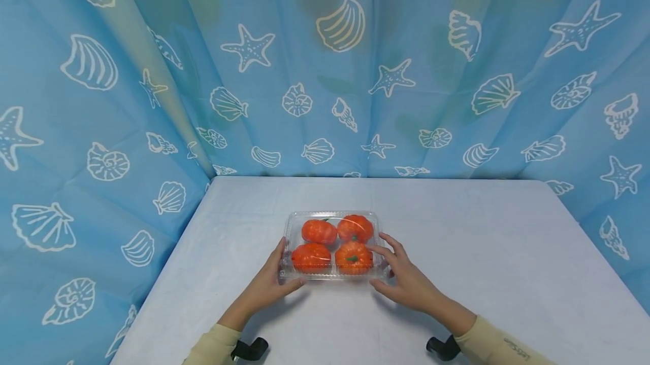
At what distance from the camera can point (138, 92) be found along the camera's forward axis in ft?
1.777

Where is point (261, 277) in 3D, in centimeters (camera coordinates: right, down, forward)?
(-11.3, 20.3, 48.7)

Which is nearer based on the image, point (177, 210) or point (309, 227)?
point (309, 227)

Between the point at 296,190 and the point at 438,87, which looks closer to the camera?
the point at 438,87

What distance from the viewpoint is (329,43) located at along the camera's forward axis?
1.615ft

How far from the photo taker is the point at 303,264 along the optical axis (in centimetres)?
51.7

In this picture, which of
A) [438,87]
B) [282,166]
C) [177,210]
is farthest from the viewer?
[282,166]

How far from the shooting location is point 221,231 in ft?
2.181

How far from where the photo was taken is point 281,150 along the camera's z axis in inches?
28.47

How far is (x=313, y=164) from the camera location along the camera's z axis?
30.16 inches

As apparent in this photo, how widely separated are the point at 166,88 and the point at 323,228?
54.7 cm

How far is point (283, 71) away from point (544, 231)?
2.367 feet

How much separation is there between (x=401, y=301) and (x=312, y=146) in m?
0.468

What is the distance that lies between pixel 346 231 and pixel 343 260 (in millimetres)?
69

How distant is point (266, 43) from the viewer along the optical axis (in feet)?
1.631

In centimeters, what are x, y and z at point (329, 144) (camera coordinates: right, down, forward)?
(3.0, -12.2, 71.1)

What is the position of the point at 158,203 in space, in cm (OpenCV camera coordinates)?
(-39.6, 5.5, 62.1)

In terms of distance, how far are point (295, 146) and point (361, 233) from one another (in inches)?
12.83

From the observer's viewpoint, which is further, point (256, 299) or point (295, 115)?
point (295, 115)

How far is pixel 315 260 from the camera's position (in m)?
0.521

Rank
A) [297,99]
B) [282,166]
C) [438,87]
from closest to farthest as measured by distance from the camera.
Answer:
[438,87] → [297,99] → [282,166]

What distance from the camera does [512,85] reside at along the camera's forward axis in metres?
0.534

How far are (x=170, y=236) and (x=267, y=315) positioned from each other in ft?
1.128
